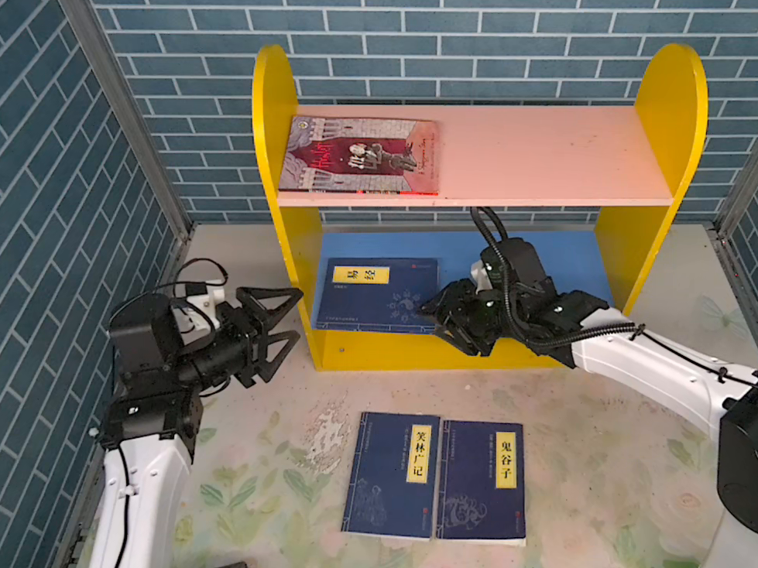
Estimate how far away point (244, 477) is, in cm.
89.4
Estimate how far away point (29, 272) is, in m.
0.806
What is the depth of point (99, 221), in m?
0.978
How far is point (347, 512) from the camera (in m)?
0.840
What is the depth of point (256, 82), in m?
0.641
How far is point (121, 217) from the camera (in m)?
1.055
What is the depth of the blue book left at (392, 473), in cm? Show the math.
Physical span ≈ 14.3 cm
Endpoints: (346, 469), (438, 477)
Span in the image = √((438 − 346)² + (477 − 469)²) = 92 px
Focal length ≈ 570 px
Distance from the camera = focal length × physical span / span in the image = 570 × 14.3 / 92 = 88.6 cm
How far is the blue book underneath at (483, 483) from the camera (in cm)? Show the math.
Physical span ≈ 13.4 cm
Endpoints: (439, 483), (527, 483)
Span in the image = 527 − 439 = 88 px
Distance from the camera = focal length × physical span / span in the image = 570 × 13.4 / 88 = 86.8 cm
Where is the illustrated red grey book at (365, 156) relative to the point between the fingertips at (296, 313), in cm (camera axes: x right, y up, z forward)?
9.3, 20.4, -1.8
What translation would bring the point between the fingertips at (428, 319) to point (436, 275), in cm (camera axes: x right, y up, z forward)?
1.2, 6.7, 8.1
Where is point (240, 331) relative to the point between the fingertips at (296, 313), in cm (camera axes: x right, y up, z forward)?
-4.0, -1.5, -10.4
